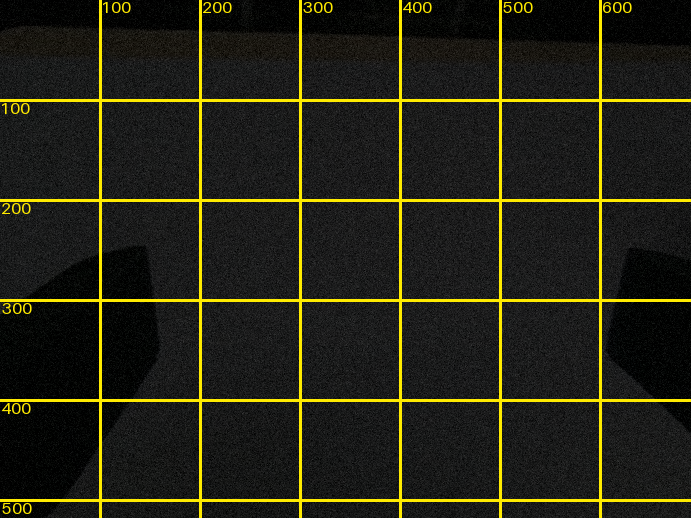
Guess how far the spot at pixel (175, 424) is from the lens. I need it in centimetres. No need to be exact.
17 centimetres
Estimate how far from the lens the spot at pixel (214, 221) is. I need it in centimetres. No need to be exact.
24 centimetres
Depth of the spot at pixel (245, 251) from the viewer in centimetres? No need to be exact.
23 centimetres
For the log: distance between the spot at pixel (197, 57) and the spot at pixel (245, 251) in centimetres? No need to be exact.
24 centimetres
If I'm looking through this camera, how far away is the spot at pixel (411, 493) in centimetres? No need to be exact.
16 centimetres
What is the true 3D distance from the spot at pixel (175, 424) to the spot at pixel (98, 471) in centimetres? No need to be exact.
3 centimetres
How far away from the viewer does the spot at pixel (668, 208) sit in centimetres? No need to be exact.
31 centimetres
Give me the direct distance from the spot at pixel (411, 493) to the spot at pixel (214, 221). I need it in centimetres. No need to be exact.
16 centimetres
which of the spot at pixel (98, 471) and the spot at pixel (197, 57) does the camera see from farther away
The spot at pixel (197, 57)
